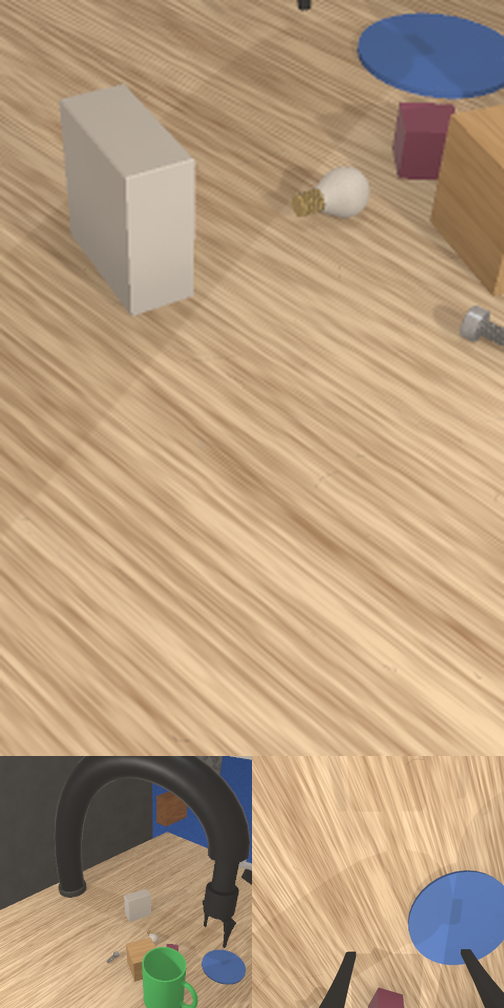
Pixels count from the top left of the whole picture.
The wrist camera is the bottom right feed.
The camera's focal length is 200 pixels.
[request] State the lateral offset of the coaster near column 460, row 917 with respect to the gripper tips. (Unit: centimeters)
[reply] Just about 5.1 centimeters right.
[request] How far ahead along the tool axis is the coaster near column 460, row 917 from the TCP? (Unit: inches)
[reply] Close to 1.8 inches.
